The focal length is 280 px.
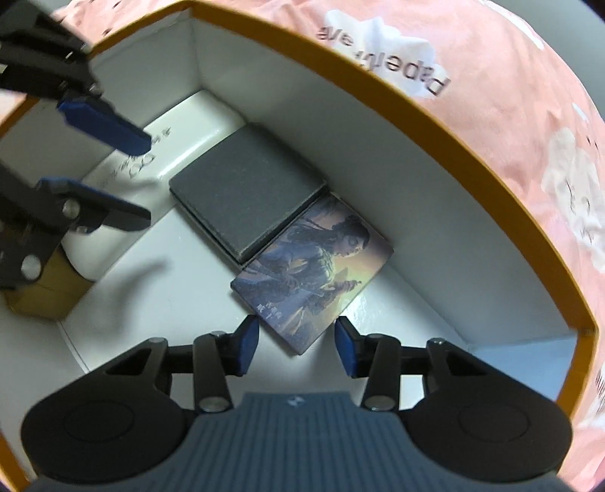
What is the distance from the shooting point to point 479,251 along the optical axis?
0.354 ft

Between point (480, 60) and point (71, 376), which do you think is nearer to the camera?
point (71, 376)

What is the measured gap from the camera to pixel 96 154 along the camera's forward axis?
0.520ft

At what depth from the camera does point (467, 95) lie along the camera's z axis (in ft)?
0.607

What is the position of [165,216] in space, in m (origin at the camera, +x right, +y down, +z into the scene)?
(-0.093, -0.027, 0.184)

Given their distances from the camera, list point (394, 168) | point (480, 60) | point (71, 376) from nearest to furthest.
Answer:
point (394, 168)
point (71, 376)
point (480, 60)

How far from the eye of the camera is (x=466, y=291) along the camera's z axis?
134 mm

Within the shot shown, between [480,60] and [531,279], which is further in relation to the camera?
[480,60]

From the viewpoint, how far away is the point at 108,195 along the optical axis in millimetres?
95

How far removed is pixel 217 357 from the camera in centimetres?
8.2

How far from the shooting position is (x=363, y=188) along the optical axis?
0.145 meters

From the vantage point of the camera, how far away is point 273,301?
0.501ft

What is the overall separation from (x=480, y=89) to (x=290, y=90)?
0.190m

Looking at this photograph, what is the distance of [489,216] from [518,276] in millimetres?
33

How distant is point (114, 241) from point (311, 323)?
0.466ft

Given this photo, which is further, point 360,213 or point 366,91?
point 360,213

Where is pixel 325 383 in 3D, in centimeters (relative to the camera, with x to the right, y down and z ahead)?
(1.7, 7.9, 16.2)

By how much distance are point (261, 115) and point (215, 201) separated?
0.206 ft

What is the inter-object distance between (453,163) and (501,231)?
3.4 centimetres

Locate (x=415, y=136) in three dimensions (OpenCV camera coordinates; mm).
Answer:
(45, -45, 95)

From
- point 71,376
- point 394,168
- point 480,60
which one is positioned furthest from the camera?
point 480,60

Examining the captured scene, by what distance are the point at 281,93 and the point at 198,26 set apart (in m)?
0.079

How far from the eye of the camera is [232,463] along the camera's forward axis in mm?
37
